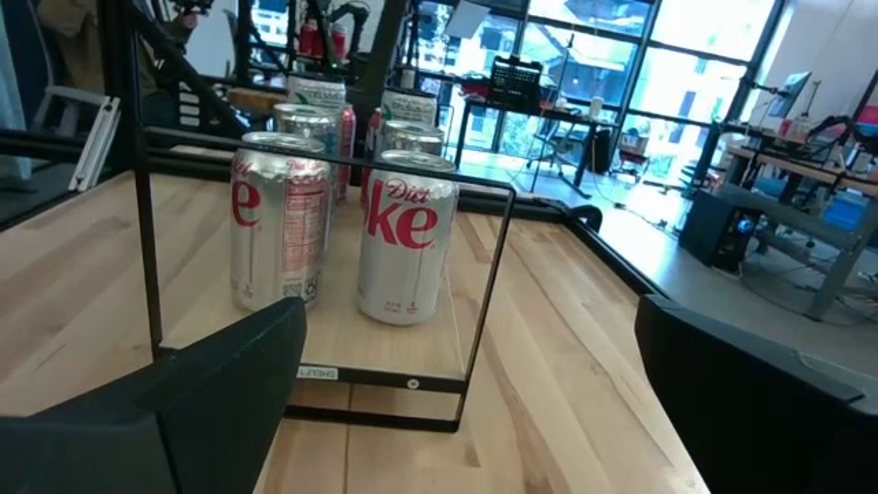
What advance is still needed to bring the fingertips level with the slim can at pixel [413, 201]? 0.196 m
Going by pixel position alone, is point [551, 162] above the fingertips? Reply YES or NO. YES
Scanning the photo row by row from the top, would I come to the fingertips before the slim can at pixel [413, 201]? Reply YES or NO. NO
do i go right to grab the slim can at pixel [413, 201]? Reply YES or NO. NO
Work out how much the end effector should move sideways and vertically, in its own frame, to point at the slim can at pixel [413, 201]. 0.027 m left / 0.021 m down
